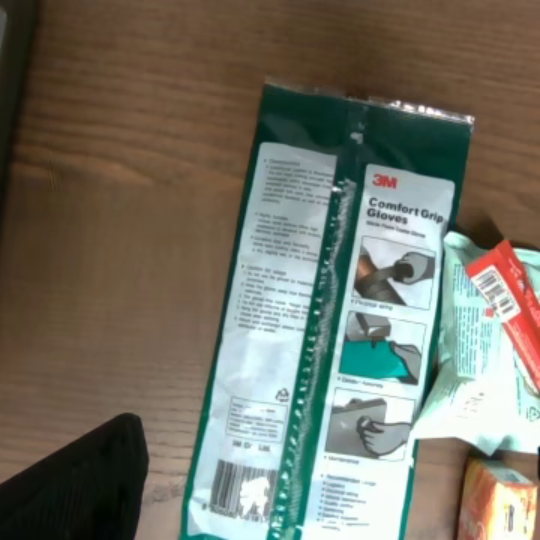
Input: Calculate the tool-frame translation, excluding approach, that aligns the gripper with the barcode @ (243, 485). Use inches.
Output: 2.2 inches to the left and 6.3 inches down.
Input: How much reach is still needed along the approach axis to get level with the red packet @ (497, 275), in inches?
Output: Approximately 7.2 inches.
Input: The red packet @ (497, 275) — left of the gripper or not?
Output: No.
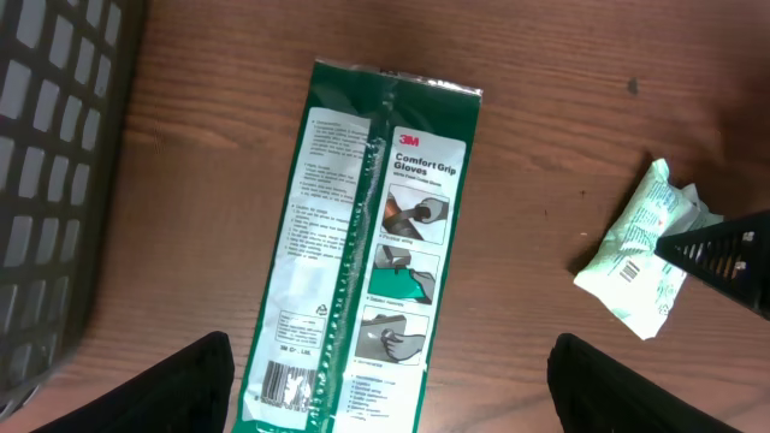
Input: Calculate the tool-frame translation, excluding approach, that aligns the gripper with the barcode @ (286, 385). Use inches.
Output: 2.8 inches to the left and 6.2 inches down.
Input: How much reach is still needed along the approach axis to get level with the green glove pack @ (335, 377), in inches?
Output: Approximately 5.2 inches.
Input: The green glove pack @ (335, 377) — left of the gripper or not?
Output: Yes.
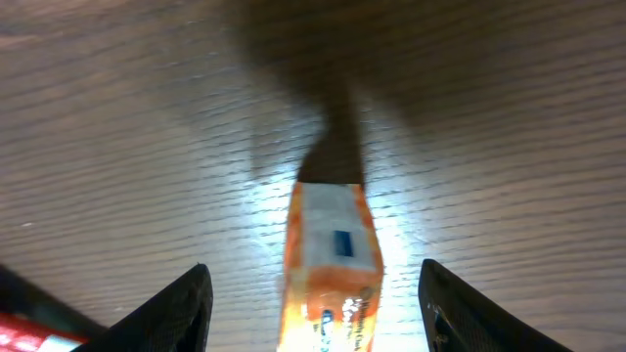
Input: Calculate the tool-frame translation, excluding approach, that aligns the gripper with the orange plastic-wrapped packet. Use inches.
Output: 0.2 inches to the right and 0.8 inches up.
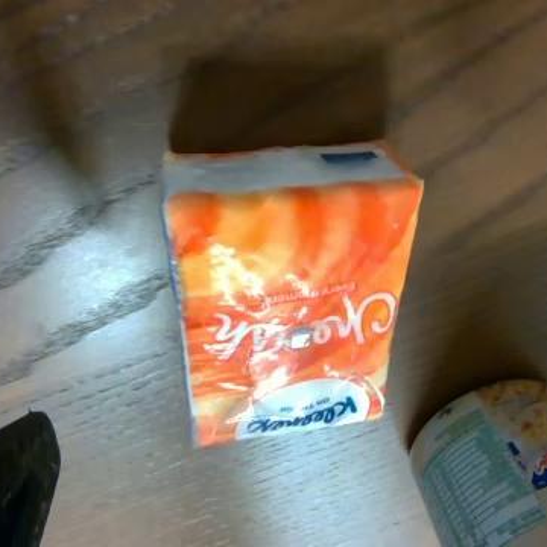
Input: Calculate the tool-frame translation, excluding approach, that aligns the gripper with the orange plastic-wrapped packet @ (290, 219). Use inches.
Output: 0.0 inches to the left and 1.6 inches up.
